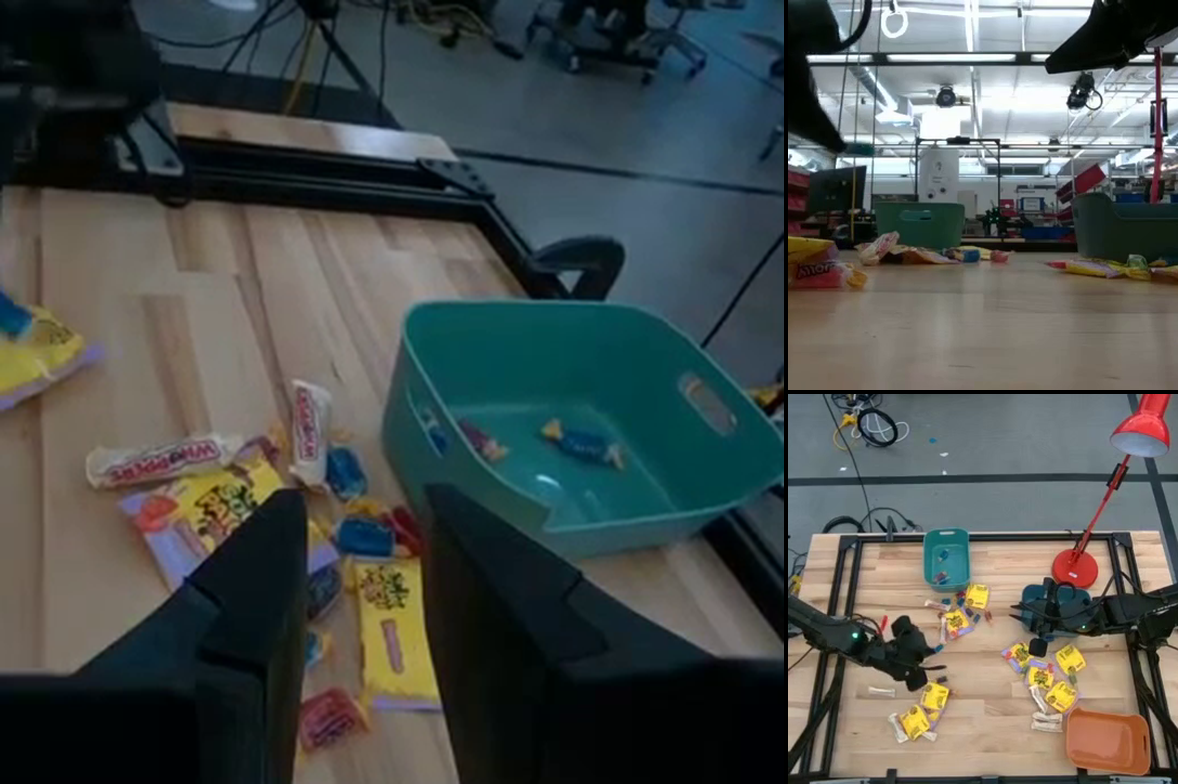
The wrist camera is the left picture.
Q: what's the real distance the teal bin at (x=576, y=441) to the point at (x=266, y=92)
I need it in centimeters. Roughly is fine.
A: 264 centimeters
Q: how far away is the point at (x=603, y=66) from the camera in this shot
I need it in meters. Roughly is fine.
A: 4.67 meters
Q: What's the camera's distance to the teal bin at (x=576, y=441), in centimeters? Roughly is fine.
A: 50 centimeters
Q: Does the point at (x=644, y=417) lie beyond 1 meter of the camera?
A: no
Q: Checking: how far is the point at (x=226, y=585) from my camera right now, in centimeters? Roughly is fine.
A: 7 centimeters
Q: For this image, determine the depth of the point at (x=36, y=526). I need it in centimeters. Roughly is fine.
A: 33 centimeters
